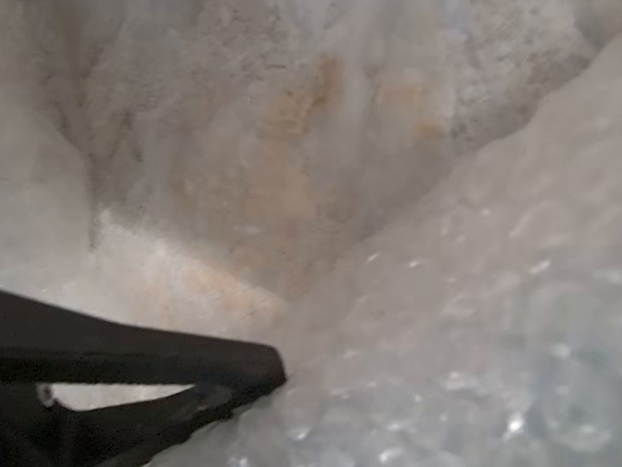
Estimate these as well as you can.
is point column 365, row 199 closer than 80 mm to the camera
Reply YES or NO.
NO
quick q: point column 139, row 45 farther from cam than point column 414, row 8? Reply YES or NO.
YES
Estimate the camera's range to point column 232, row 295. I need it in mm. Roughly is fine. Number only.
196
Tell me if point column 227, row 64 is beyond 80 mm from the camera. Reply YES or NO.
YES
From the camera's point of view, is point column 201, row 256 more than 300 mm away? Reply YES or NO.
NO
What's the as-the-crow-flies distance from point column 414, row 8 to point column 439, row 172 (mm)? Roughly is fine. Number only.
37
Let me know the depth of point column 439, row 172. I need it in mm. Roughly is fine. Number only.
132
